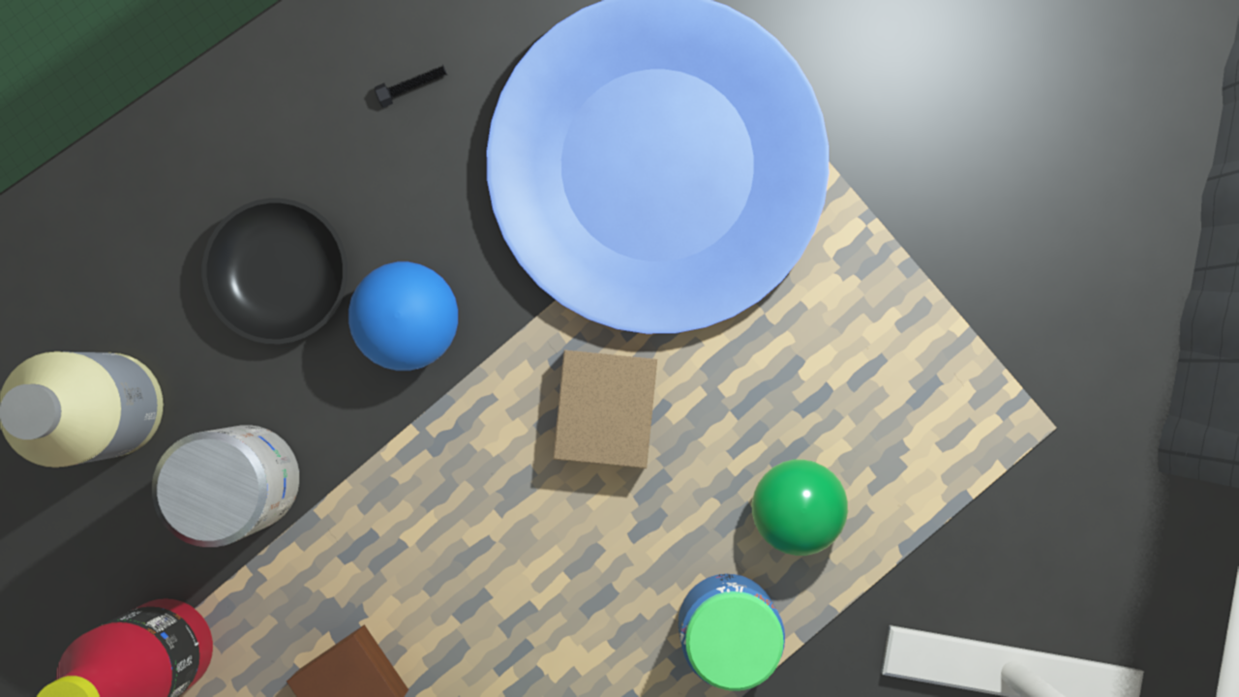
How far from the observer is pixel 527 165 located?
4.094 feet

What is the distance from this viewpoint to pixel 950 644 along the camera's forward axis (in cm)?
124.8

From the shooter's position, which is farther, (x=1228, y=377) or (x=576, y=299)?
(x=576, y=299)

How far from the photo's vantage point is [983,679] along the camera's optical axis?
1.25m

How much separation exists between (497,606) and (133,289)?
30.4cm

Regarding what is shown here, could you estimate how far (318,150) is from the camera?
126.3cm

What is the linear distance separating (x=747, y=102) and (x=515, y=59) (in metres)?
0.15

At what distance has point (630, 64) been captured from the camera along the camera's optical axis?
1255mm

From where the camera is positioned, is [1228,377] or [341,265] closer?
[1228,377]

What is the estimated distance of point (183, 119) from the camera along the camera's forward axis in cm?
126.3

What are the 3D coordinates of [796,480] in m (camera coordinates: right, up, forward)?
(0.106, -0.080, 1.206)

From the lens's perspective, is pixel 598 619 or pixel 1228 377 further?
pixel 598 619

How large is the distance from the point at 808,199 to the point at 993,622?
0.29 meters

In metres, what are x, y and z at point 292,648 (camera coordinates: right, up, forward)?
(-0.205, -0.188, 1.259)

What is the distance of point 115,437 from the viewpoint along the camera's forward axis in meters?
1.16

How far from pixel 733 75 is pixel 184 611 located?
18.73 inches

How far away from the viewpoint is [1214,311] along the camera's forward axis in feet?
2.99
